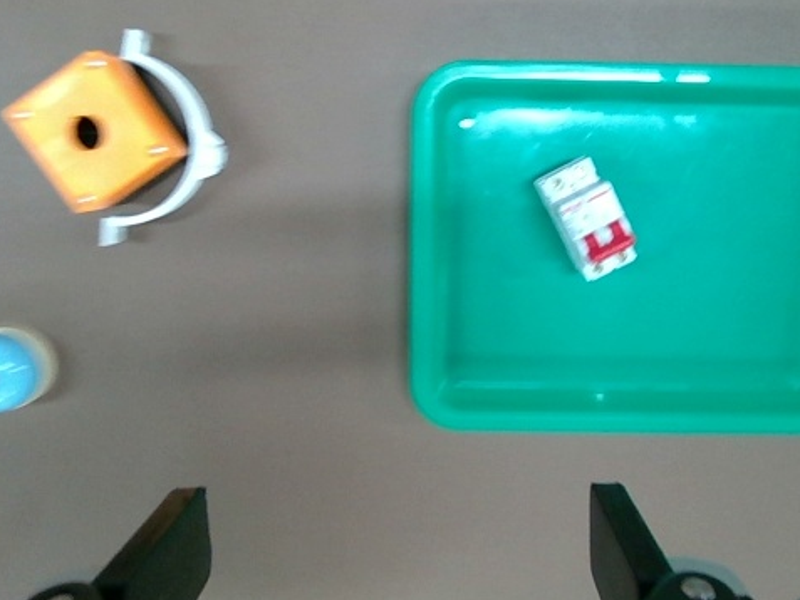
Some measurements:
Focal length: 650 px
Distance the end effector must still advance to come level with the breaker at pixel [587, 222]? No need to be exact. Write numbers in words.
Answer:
two hundred fifty-three millimetres
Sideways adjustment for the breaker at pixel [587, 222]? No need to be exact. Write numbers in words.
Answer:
one hundred five millimetres to the right
